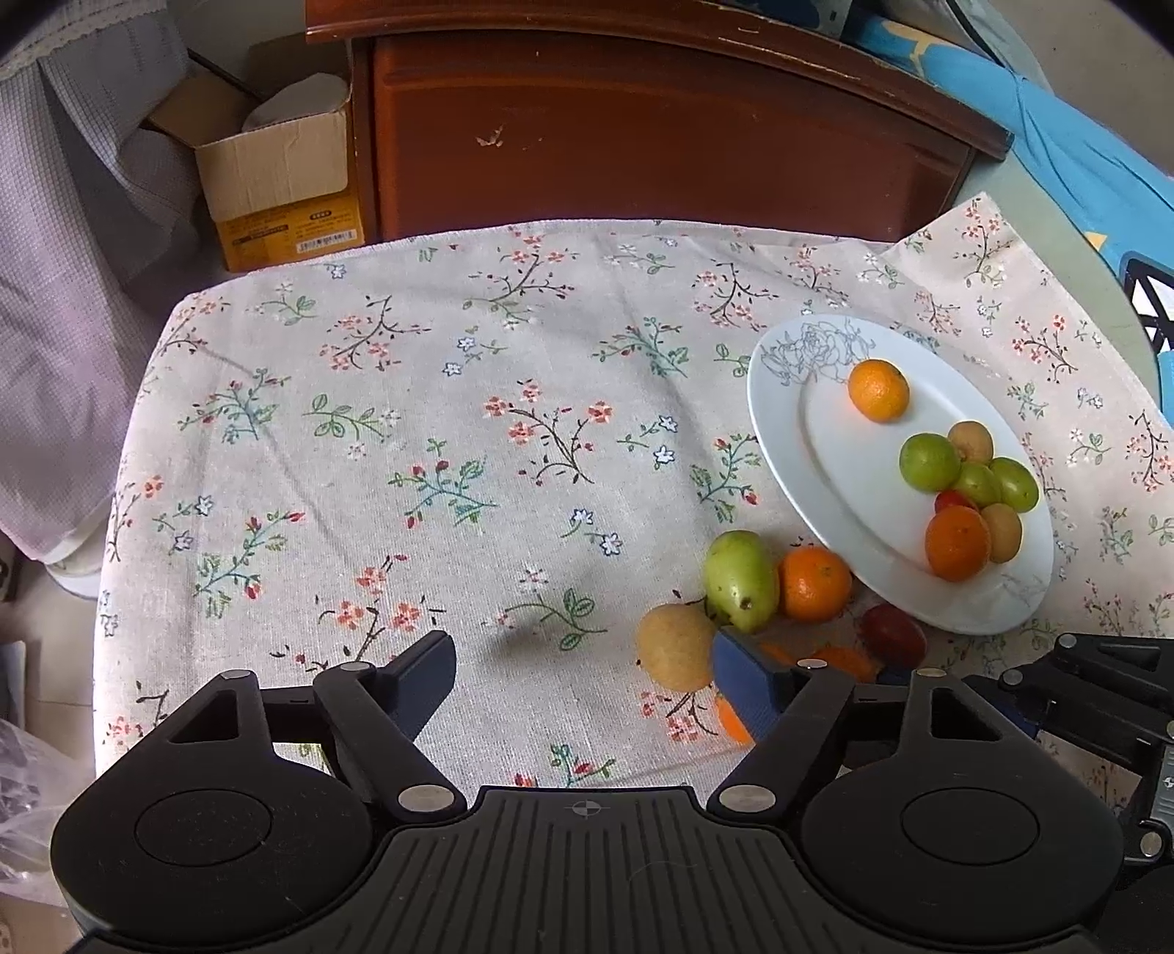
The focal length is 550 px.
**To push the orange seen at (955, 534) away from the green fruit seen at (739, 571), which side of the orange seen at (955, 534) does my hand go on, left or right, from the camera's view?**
left

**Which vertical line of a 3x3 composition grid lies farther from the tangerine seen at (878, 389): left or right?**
left

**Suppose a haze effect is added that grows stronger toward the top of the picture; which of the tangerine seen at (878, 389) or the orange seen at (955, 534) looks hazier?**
the tangerine

